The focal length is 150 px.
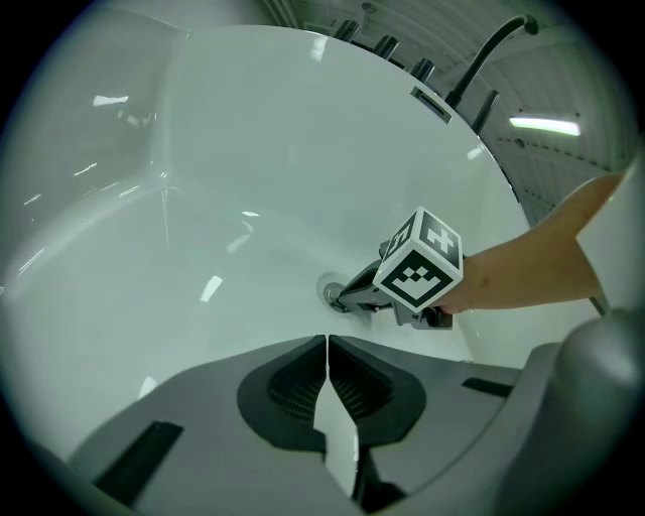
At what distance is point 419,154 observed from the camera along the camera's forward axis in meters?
0.330

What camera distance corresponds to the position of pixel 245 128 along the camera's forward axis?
28.7 cm

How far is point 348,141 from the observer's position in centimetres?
32.0

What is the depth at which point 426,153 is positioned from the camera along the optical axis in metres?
0.325

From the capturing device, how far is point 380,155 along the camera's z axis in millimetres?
341

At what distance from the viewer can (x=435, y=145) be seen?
0.307 m

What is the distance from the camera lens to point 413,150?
1.070 ft
